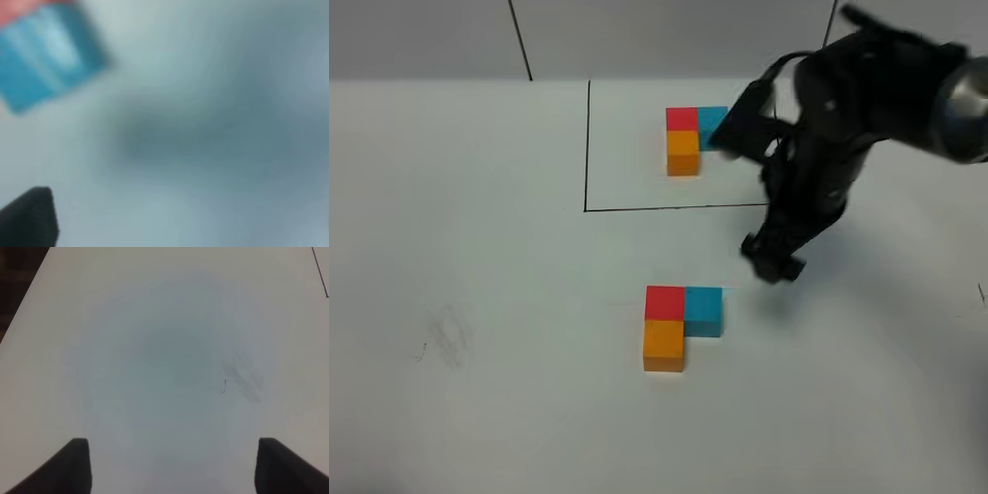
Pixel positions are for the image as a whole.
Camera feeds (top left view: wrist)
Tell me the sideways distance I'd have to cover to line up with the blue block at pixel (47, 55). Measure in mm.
Roughly 69 mm left for the blue block at pixel (47, 55).
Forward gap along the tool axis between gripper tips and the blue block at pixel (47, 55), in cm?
Approx. 8 cm.
